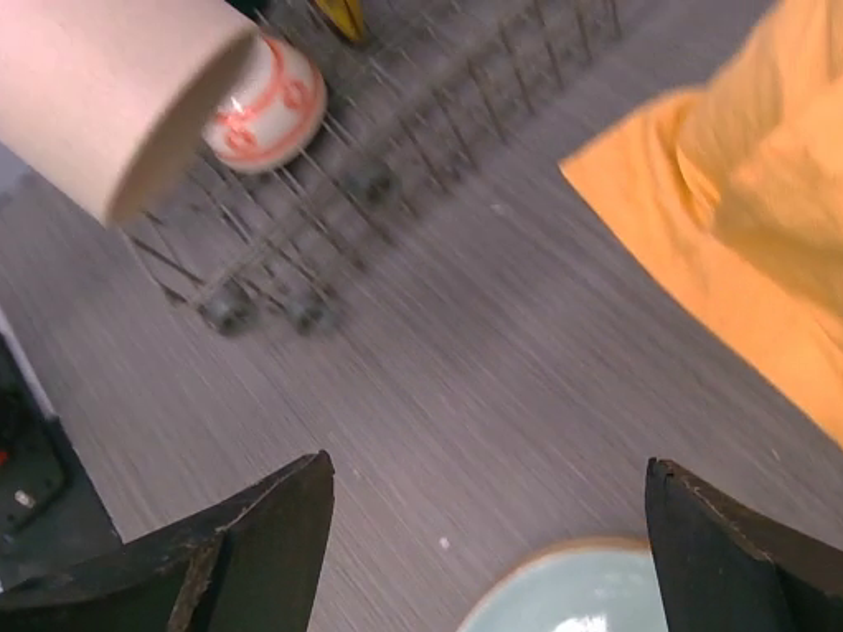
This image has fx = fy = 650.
So is the beige cup left of the fingers, or right of them? Answer: left
how far forward must the claw go to be level with the beige cup
Roughly is fine. Answer: 0.10 metres
